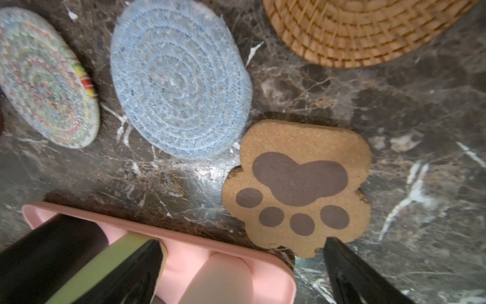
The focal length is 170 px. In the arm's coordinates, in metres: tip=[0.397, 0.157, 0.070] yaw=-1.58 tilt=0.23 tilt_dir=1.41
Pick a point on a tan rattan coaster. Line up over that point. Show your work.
Tan rattan coaster: at (340, 33)
Where the gripper would land: (257, 188)
Gap right in the picture ~ 0.040 m
Gap up in the picture ~ 0.101 m
Picture right, in the arm's axes = (cos(yaw), sin(yaw)) = (cos(-1.58), sin(-1.58)) = (-0.009, -1.000)
Picture up, in the arm's axes = (-sin(yaw), cos(yaw)) = (1.000, -0.009)
Move = gap right * picture right + gap up * picture up = 0.040 * (-0.009, -1.000) + 0.101 * (1.000, -0.009) = (0.101, -0.041) m
Goal = tip + move = (0.397, 0.157) + (0.101, -0.041) = (0.498, 0.116) m
Distance to move = sqrt(0.101**2 + (-0.041)**2) = 0.109 m
Already lined up (within 0.02 m)? 0.109 >= 0.02, so no
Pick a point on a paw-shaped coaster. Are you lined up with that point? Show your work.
Paw-shaped coaster: at (292, 193)
Where the gripper would land: (257, 188)
Gap right in the picture ~ 0.029 m
Gap up in the picture ~ -0.001 m
Picture right, in the arm's axes = (cos(yaw), sin(yaw)) = (cos(-1.58), sin(-1.58)) = (-0.009, -1.000)
Picture up, in the arm's axes = (-sin(yaw), cos(yaw)) = (1.000, -0.009)
Move = gap right * picture right + gap up * picture up = 0.029 * (-0.009, -1.000) + (-0.001) * (1.000, -0.009) = (-0.001, -0.029) m
Goal = tip + move = (0.397, 0.157) + (-0.001, -0.029) = (0.396, 0.128) m
Distance to move = sqrt((-0.001)**2 + (-0.029)**2) = 0.029 m
Lined up (within 0.02 m)? 0.029 >= 0.02, so no
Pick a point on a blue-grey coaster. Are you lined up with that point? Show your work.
Blue-grey coaster: at (183, 82)
Where the gripper would land: (257, 188)
Gap right in the picture ~ -0.056 m
Gap up in the picture ~ 0.075 m
Picture right, in the arm's axes = (cos(yaw), sin(yaw)) = (cos(-1.58), sin(-1.58)) = (-0.009, -1.000)
Picture up, in the arm's axes = (-sin(yaw), cos(yaw)) = (1.000, -0.009)
Move = gap right * picture right + gap up * picture up = -0.056 * (-0.009, -1.000) + 0.075 * (1.000, -0.009) = (0.076, 0.055) m
Goal = tip + move = (0.397, 0.157) + (0.076, 0.055) = (0.473, 0.212) m
Distance to move = sqrt(0.076**2 + 0.055**2) = 0.094 m
Lined up (within 0.02 m)? 0.094 >= 0.02, so no
